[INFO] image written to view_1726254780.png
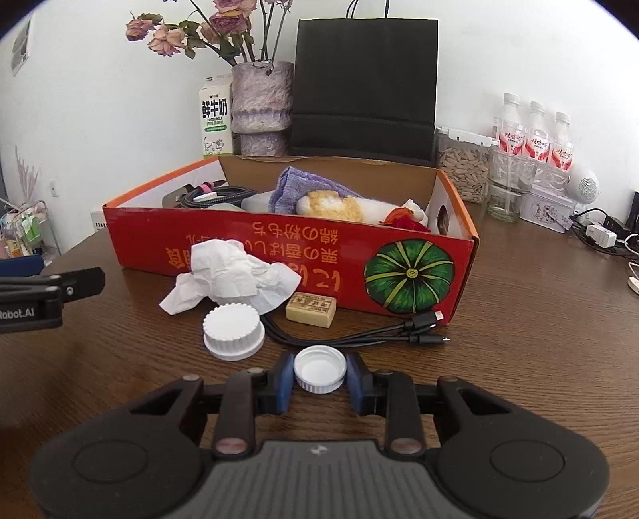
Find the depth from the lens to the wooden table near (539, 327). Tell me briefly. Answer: I'd say 20.1 cm.
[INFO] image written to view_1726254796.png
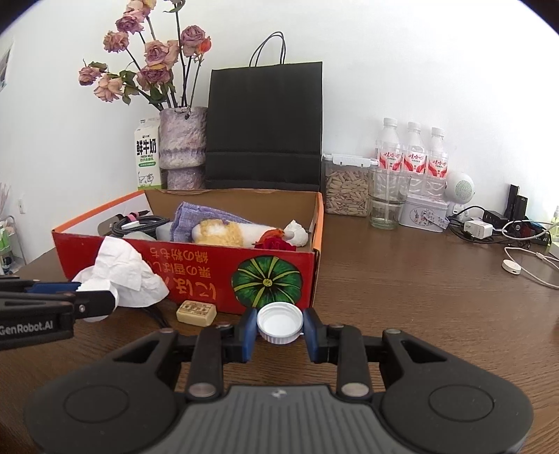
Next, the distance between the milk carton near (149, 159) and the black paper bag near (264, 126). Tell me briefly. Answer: Close to 31.9 cm.
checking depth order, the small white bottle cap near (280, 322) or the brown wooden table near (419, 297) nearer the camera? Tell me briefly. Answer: The small white bottle cap, it seems.
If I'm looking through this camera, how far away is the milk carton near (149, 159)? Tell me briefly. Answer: Close to 58.1 cm.
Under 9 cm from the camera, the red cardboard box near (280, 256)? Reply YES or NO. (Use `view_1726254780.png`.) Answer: NO.
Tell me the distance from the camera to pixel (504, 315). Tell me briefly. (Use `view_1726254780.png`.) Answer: Its depth is about 21.5 cm.
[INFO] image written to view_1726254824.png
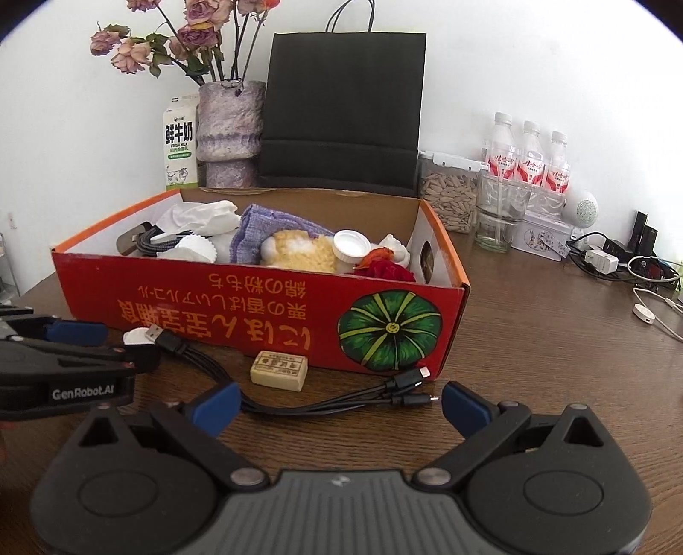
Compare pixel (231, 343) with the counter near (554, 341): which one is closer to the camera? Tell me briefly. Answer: Pretty sure it's pixel (231, 343).
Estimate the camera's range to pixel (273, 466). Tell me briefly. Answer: Estimated at 14.2 cm.
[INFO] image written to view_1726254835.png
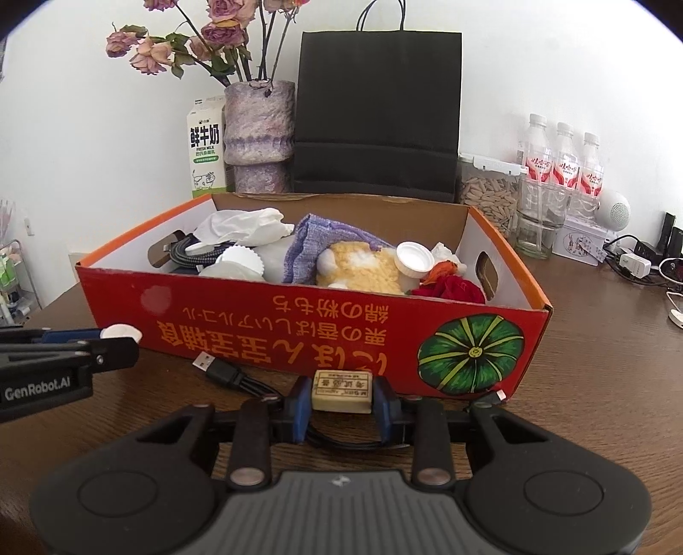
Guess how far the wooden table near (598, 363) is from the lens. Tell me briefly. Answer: 20.6 cm, roughly.
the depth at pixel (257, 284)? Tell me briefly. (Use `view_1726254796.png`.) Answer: 21.3 cm or so.
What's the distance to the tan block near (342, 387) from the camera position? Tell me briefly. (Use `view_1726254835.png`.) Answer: Approximately 13.9 cm.
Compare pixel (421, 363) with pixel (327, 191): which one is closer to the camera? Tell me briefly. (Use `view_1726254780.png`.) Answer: I'd say pixel (421, 363).
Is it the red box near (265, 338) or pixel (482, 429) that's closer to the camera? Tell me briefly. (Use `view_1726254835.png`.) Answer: I'd say pixel (482, 429).
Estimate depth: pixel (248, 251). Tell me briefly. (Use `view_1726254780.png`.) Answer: I'd estimate 21.0 cm.
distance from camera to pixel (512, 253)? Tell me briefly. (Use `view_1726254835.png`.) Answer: It's roughly 20.2 cm from the lens.
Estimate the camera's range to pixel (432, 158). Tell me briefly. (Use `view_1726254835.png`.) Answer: The depth is 41.9 cm.
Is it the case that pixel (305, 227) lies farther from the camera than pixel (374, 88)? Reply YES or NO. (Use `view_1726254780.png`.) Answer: NO.
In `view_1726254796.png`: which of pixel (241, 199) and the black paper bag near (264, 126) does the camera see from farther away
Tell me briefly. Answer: It's the black paper bag near (264, 126).
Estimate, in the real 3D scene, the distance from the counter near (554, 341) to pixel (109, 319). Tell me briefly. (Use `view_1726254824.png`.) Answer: roughly 39.5 cm
